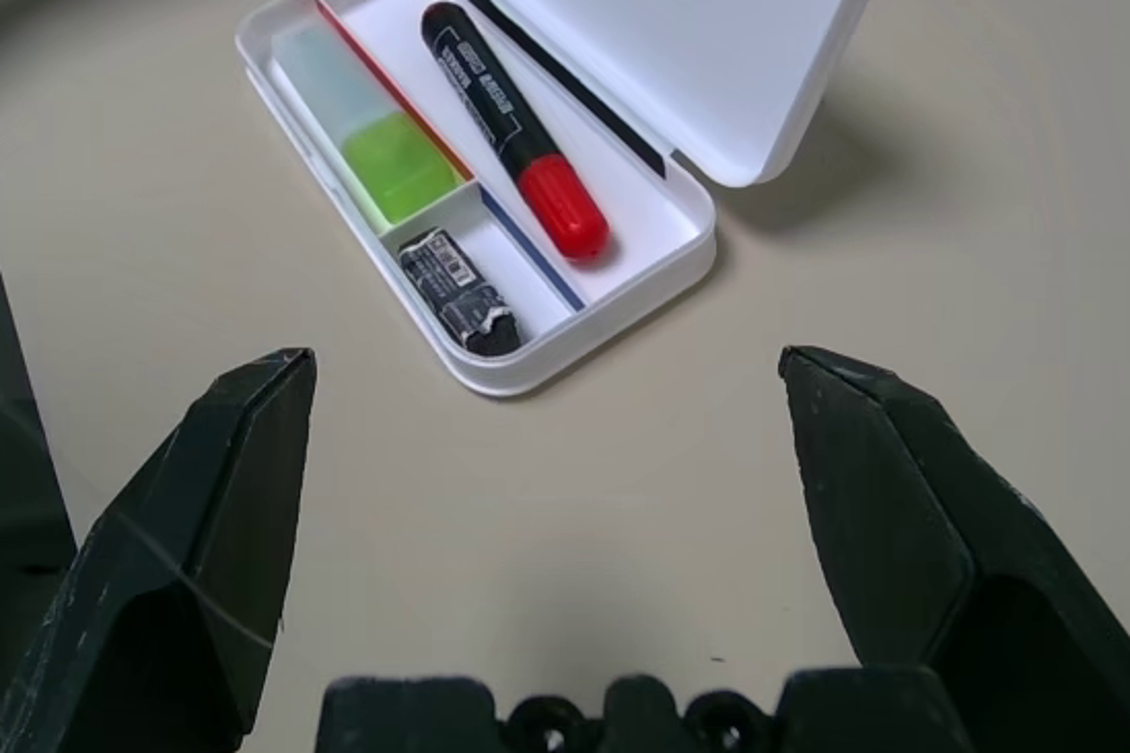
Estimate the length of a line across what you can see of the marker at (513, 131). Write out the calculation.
Physical span: about 1.6 cm
Opposite edges: (493, 145), (536, 116)
Span in pixels = sqrt((536 - 493)^2 + (145 - 116)^2) = 52 px
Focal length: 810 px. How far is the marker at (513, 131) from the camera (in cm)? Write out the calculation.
Distance = focal length * physical span / span in pixels = 810 * 1.6 / 52 = 24.9 cm
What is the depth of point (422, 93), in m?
0.282
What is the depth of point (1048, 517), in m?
0.178
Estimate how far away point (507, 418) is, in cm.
21.7
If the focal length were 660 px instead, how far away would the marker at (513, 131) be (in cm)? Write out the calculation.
Distance = focal length * physical span / span in pixels = 660 * 1.6 / 52 = 20.3 cm
